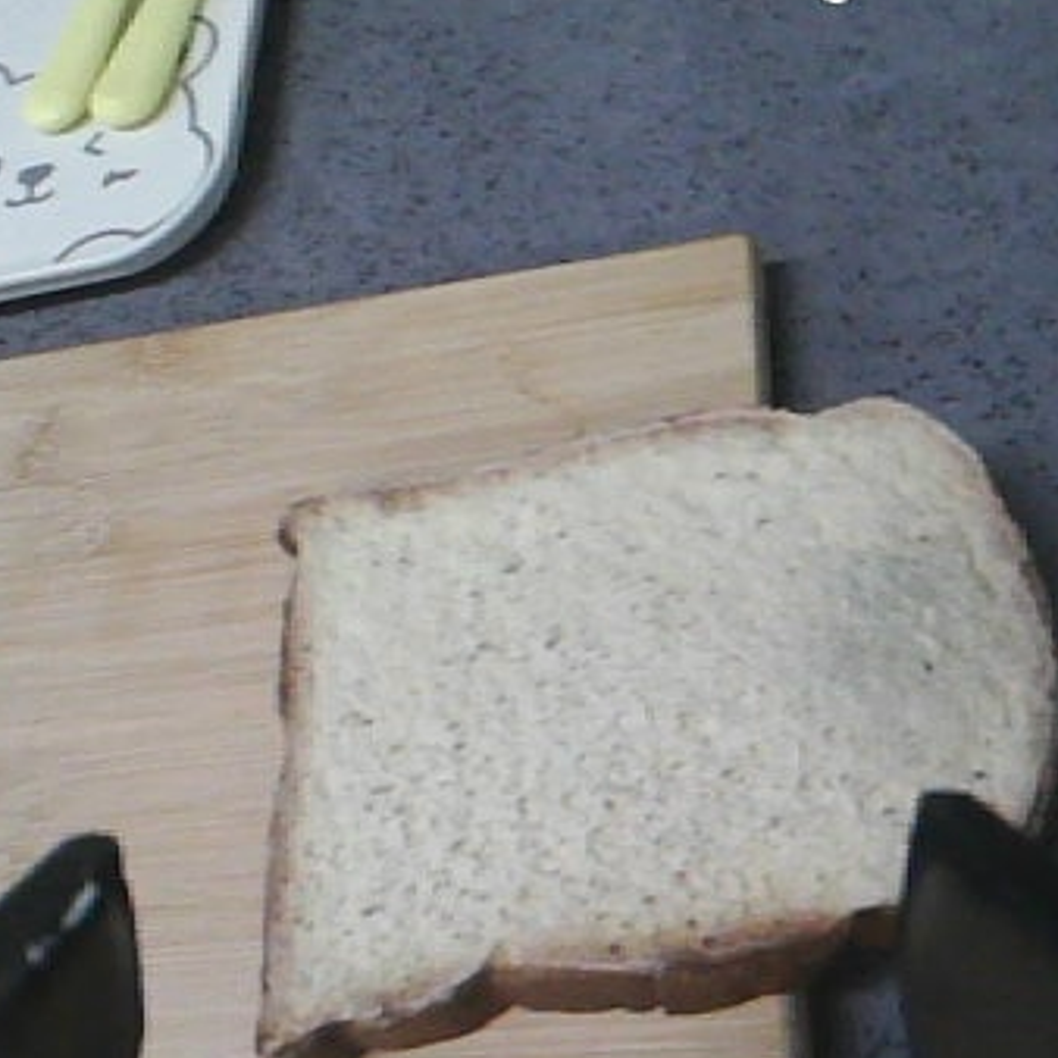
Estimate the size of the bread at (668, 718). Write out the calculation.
True size ≈ 13.5 cm
Edge pixels: (281, 789), (1051, 648)
Size in pixels = √((1051 − 281)² + (789 − 648)²) = 783 px
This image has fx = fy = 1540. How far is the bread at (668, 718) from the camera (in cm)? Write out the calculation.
Distance = focal length × true size ÷ size in pixels = 1540 × 13.5 ÷ 783 = 26.6 cm
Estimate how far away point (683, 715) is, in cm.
26.4
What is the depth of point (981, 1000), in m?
0.099
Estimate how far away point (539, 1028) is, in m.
0.261
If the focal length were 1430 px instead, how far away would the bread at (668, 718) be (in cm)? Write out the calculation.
Distance = focal length × true size ÷ size in pixels = 1430 × 13.5 ÷ 783 = 24.7 cm
